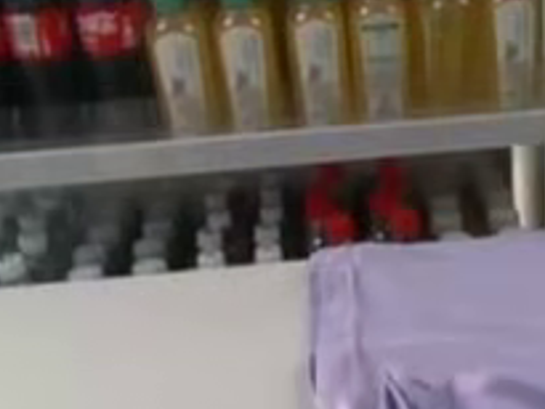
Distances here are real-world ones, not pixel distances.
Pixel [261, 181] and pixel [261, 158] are 25.9 centimeters apart.
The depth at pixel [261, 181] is 123.3 centimeters.
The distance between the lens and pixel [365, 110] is 98.4 centimeters.
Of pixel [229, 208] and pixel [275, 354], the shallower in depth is pixel [275, 354].
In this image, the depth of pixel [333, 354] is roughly 37.0 centimeters.
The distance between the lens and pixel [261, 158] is 97.5 centimeters.
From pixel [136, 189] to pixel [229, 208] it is 14.3 centimeters.
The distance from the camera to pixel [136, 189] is 125.3 centimeters.
